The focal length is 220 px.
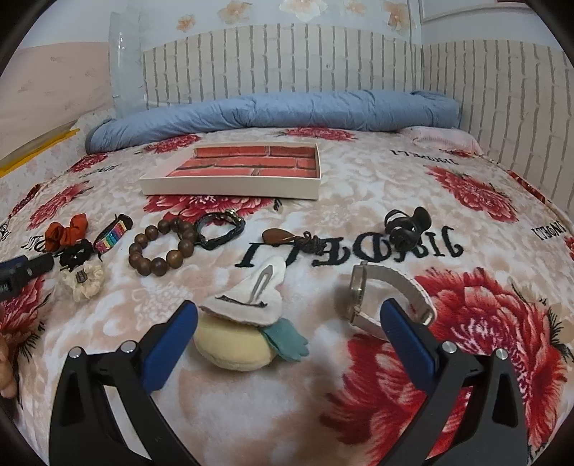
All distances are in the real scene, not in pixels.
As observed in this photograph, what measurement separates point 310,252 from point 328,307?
73mm

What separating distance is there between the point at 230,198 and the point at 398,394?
33.7 centimetres

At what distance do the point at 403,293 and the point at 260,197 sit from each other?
257mm

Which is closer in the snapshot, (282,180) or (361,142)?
(282,180)

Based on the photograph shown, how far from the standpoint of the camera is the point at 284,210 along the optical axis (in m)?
0.313

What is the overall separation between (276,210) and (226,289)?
0.519 feet

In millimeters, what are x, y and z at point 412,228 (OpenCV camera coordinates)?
(140, -7, 221)

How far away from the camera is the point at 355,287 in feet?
0.493

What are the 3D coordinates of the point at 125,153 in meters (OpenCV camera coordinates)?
(-0.717, -0.359, 0.732)

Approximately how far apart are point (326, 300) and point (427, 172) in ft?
1.530

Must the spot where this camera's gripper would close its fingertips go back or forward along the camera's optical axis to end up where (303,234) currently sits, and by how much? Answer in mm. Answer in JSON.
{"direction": "forward", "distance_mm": 119}

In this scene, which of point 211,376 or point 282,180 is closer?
point 211,376

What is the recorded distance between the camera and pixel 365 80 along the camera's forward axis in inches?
41.75

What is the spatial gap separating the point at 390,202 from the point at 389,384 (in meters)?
0.274

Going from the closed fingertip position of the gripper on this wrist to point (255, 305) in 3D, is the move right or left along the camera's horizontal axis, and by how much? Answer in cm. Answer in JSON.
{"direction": "left", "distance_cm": 2.1}

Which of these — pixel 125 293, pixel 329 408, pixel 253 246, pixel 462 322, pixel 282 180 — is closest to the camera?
pixel 329 408

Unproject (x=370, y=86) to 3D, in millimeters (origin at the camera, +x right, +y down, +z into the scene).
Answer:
(517, -931, 1079)

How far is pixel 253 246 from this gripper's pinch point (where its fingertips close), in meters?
0.127

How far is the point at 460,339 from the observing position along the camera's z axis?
0.122 meters

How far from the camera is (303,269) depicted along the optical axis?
0.705 ft

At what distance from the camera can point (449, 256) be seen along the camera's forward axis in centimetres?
21.7

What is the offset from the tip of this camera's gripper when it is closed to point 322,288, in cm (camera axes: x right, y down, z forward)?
(3.0, 1.1, 6.4)

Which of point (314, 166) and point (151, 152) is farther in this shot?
point (151, 152)

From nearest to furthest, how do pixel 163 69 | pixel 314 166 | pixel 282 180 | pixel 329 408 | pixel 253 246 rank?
pixel 329 408 < pixel 253 246 < pixel 282 180 < pixel 314 166 < pixel 163 69

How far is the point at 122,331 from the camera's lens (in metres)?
0.137

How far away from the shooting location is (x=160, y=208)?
12.59 inches

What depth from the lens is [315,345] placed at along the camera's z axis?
0.143m
